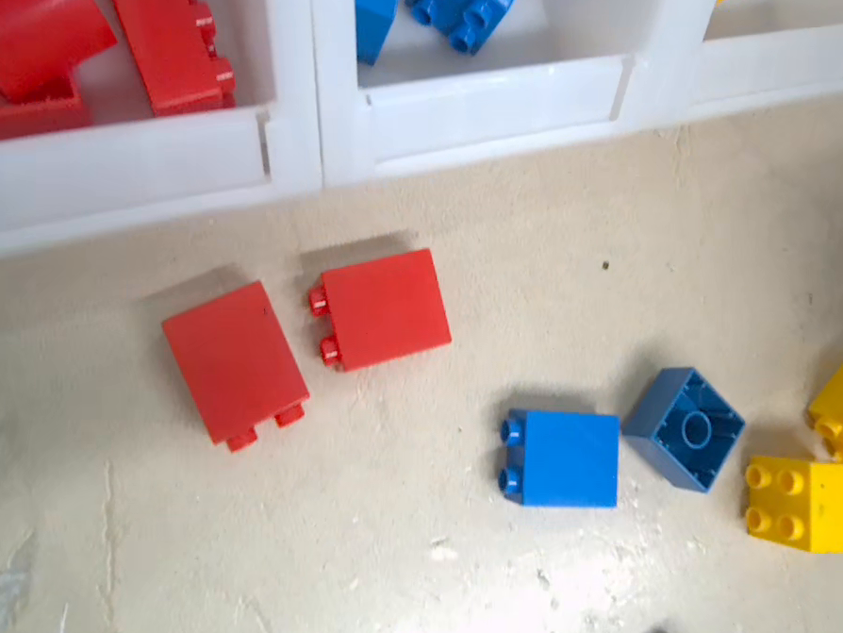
Is the blue brick @ (x=680, y=428)'s width bigger than 7 cm?
No
What's the distance to the yellow brick @ (x=818, y=503) from the camera position, in centimeters?
It's about 24.2 cm away.
Please compute the straight-line distance between the blue brick @ (x=680, y=428) and the yellow brick @ (x=818, y=503). (in centimeters)
Around 6.1 cm, point to point.
How far away from the viewer does the blue brick @ (x=680, y=428) sit, in centimeters?
Somewhere near 23.7 cm.
